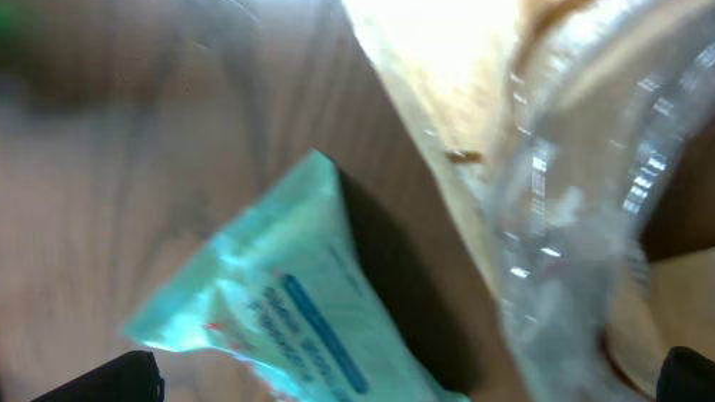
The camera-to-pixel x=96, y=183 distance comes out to 222 mm.
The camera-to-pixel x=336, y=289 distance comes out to 157 mm.
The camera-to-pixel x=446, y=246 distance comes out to 170 mm.
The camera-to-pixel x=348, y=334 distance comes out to 156 mm.
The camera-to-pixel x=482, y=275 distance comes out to 160 mm.
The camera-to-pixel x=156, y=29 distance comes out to 175 mm.
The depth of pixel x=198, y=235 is 213 mm.
